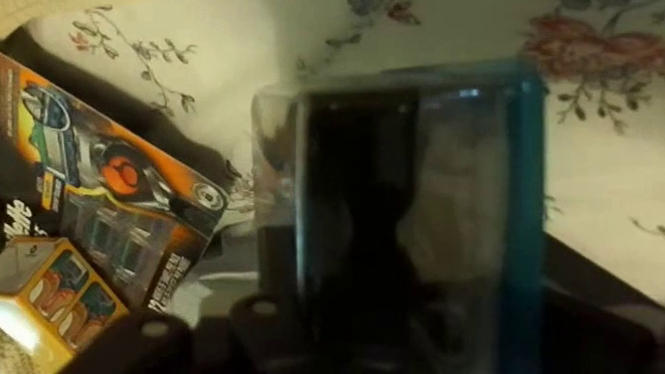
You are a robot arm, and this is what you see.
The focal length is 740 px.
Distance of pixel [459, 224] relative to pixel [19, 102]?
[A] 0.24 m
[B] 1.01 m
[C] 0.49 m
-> A
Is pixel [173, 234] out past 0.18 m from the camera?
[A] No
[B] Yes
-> B
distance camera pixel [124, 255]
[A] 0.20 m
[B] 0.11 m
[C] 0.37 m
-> C
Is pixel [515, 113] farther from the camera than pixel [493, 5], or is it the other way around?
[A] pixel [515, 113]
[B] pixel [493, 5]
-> B
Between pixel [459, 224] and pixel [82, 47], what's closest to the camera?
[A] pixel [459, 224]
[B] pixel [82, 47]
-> A
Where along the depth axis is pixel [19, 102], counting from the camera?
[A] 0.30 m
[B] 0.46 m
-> A
